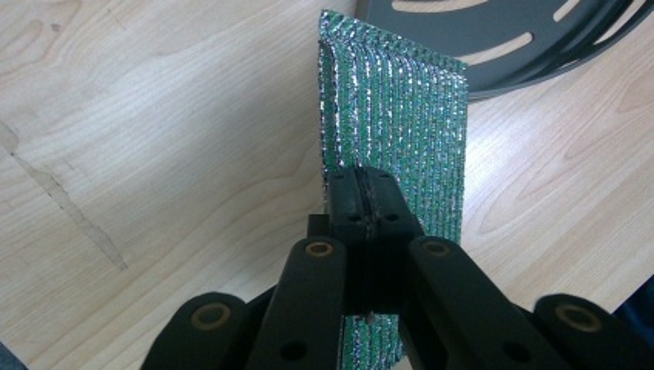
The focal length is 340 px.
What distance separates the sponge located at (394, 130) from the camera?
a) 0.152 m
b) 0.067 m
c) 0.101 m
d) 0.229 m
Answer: a) 0.152 m
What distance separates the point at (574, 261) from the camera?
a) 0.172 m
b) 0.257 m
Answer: b) 0.257 m
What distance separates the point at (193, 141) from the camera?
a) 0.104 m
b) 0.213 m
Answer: b) 0.213 m
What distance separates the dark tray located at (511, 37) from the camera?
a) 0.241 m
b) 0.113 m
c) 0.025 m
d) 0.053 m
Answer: a) 0.241 m
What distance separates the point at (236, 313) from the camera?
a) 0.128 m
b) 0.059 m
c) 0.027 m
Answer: b) 0.059 m
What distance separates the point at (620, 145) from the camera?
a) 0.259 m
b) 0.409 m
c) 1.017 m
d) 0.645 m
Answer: a) 0.259 m
